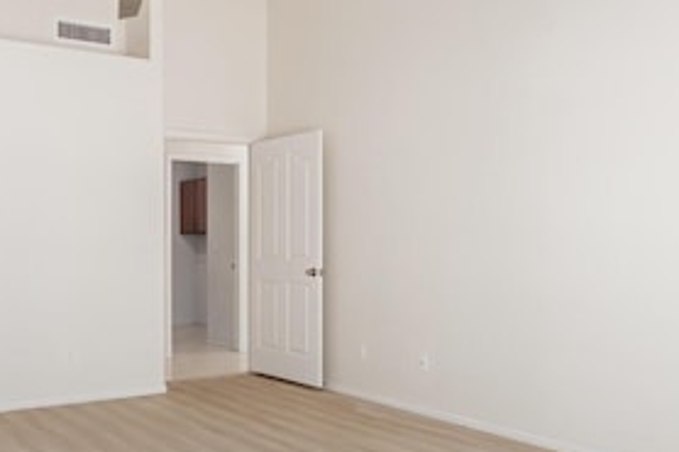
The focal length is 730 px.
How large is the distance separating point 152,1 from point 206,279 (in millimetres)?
4611

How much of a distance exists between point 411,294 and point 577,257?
1.29m

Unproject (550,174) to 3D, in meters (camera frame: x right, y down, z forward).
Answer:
(1.26, -0.31, 4.77)

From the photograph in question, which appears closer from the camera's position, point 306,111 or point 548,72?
point 548,72

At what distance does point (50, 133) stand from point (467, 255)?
10.2 ft

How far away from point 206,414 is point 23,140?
2.37 m

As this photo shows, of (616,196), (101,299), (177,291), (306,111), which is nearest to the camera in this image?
(616,196)

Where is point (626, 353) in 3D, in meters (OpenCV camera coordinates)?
(1.59, 0.73, 4.43)

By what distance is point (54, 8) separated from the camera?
17.9ft

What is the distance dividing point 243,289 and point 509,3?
360 cm

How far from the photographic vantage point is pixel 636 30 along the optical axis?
4.43 meters

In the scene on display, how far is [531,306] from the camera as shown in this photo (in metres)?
4.85

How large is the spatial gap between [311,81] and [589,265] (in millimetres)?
2891

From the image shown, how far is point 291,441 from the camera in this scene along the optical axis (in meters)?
4.51

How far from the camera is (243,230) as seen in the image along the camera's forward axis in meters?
6.94

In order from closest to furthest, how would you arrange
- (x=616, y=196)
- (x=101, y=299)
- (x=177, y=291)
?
(x=616, y=196)
(x=101, y=299)
(x=177, y=291)

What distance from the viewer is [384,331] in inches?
225

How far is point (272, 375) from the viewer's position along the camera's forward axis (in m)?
6.55

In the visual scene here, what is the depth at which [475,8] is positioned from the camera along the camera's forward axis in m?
5.16

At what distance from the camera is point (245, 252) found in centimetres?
691

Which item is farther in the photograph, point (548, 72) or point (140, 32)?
point (140, 32)

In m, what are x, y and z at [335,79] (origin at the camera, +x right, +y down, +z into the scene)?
(-0.07, -1.21, 6.15)
